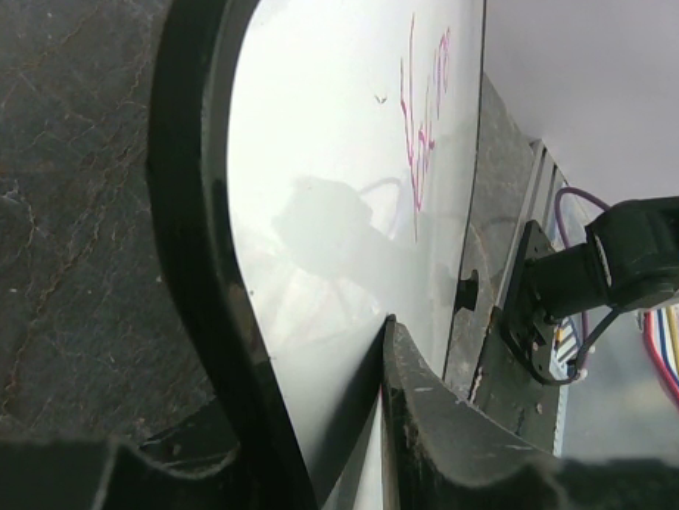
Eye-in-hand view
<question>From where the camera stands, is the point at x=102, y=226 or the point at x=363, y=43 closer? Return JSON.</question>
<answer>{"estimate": "point at x=363, y=43"}</answer>
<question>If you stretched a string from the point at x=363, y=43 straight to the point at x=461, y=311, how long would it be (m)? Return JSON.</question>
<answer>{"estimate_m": 0.365}</answer>
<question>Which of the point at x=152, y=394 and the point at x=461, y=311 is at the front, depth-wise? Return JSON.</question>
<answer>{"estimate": "point at x=152, y=394"}</answer>
